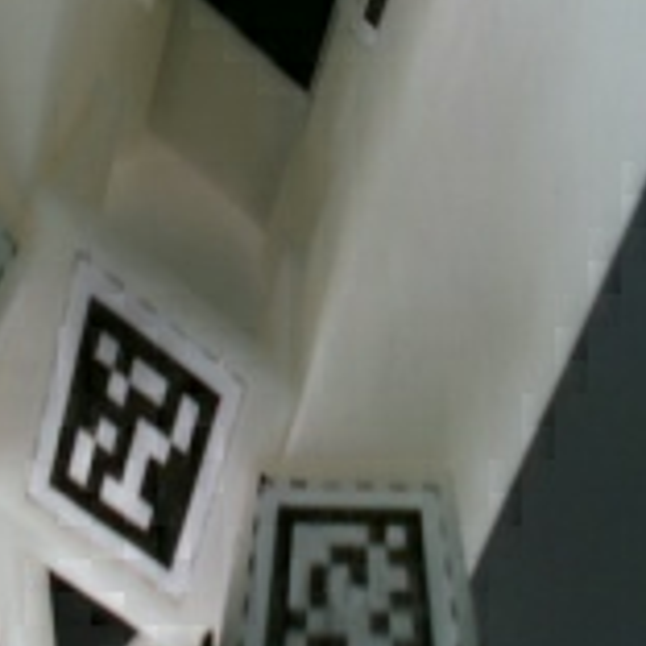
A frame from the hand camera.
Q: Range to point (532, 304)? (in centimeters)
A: 10.0 centimetres from the camera.
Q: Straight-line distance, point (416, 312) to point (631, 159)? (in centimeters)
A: approx 3.6 centimetres
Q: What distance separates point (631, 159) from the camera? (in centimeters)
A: 9.8 centimetres.
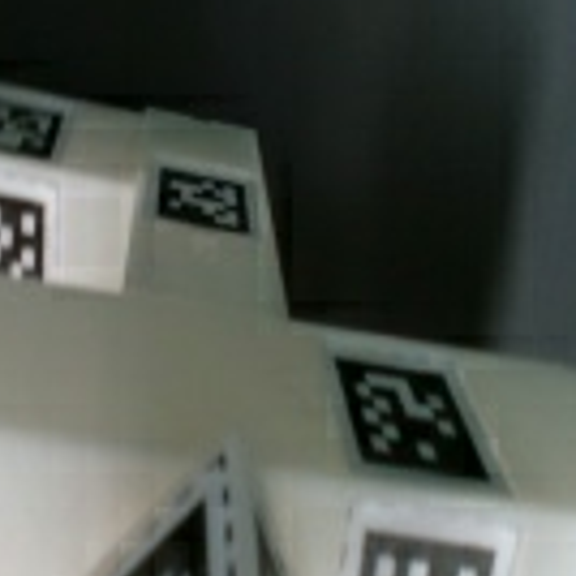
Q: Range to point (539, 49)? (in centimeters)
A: 19.4 centimetres from the camera.
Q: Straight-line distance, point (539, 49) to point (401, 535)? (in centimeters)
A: approx 12.3 centimetres
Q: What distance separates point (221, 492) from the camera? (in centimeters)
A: 8.0 centimetres.
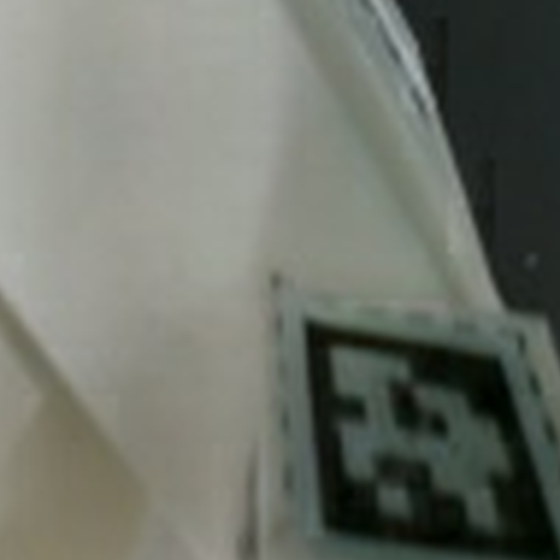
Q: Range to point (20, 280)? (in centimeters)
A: 8.6 centimetres from the camera.
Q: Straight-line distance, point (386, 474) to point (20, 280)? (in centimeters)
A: approx 3.6 centimetres
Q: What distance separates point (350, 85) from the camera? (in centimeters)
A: 8.5 centimetres.
